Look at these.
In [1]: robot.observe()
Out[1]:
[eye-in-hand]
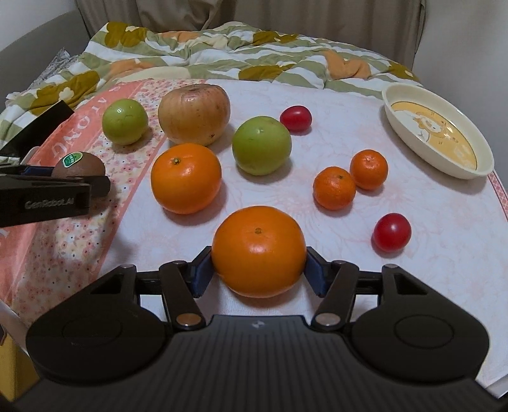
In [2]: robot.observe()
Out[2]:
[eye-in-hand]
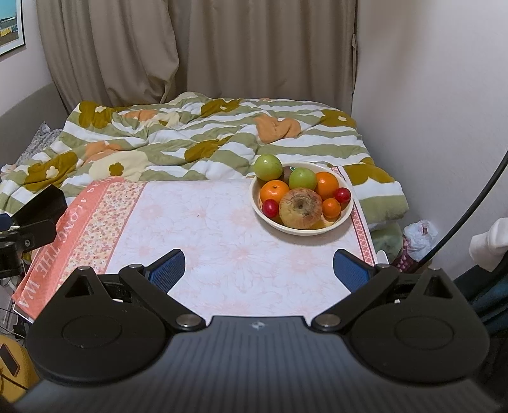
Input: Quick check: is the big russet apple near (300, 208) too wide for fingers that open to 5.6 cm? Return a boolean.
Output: True
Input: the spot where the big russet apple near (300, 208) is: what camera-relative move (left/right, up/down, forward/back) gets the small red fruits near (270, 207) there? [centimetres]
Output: 4.7 cm to the right, then 0.0 cm down, then 2.7 cm back
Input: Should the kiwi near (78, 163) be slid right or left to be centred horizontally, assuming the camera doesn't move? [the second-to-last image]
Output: Right
